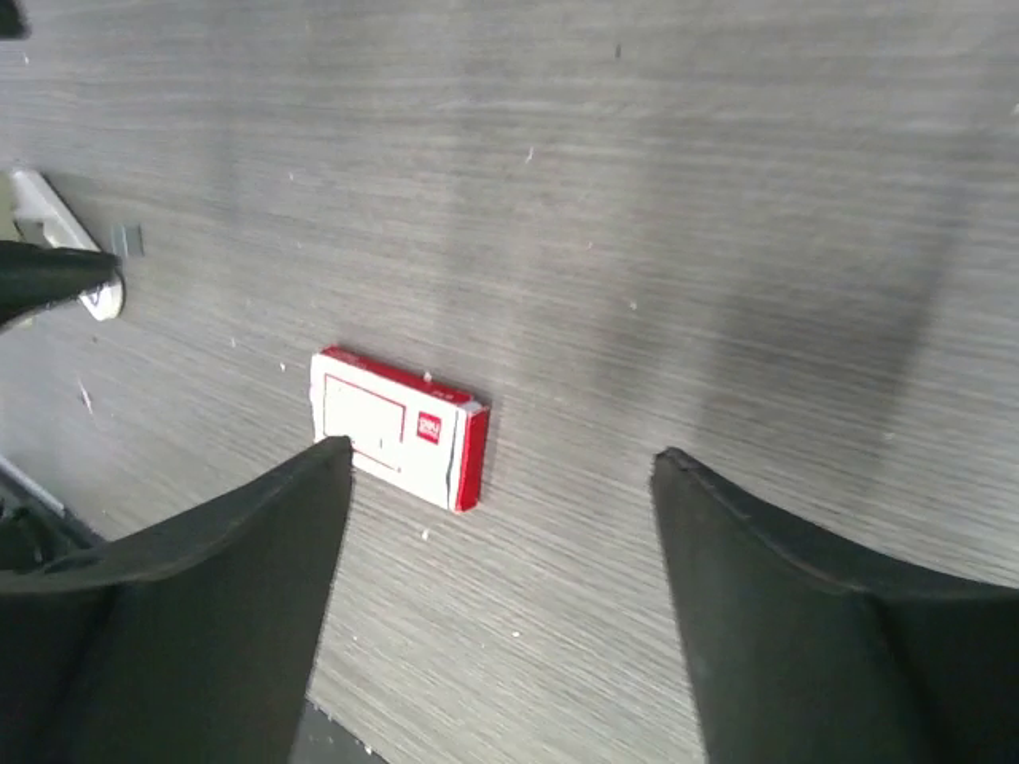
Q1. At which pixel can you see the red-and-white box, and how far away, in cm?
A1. (398,430), 22 centimeters

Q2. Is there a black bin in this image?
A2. No.

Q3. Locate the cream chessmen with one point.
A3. I don't see any cream chessmen in this image.

